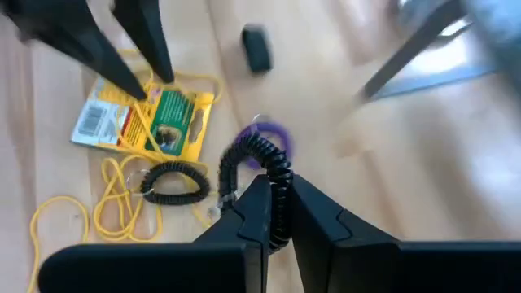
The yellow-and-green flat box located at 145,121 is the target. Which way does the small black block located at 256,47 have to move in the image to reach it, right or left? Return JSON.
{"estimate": "left"}

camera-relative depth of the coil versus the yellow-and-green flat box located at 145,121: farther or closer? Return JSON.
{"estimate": "closer"}

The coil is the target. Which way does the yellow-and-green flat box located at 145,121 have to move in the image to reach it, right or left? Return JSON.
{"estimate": "right"}

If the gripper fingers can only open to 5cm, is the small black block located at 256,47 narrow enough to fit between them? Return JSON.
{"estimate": true}

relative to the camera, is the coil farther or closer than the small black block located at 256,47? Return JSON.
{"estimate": "closer"}

